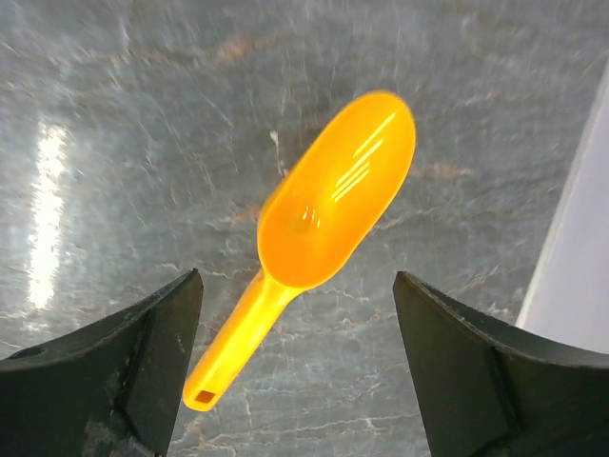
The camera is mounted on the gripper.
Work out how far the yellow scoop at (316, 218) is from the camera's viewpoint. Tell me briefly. Roughly 21.5 cm from the viewpoint.
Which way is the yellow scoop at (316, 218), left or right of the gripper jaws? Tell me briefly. Hmm, right.
